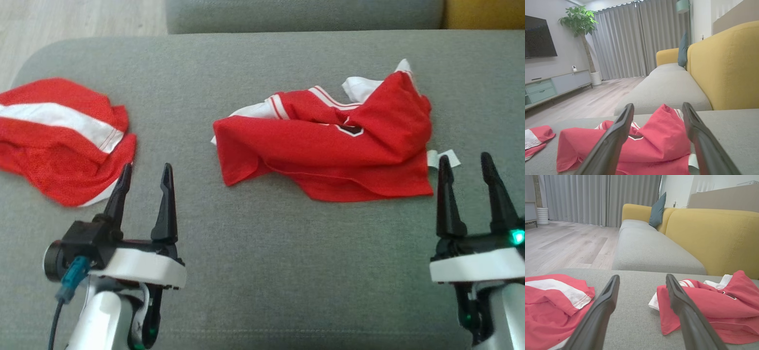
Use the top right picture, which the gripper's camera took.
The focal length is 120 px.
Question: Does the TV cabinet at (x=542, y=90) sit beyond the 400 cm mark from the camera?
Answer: No.

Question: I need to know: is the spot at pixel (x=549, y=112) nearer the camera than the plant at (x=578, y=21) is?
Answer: Yes.

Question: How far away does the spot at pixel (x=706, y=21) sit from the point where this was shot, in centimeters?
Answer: 171.7 cm or so.

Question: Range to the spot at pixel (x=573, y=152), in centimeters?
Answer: 28.2 cm.

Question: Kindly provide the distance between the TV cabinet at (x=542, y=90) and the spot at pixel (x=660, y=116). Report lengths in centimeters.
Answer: approx 248.3 cm

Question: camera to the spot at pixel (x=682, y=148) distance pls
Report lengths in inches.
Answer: Roughly 8.5 in from the viewpoint.

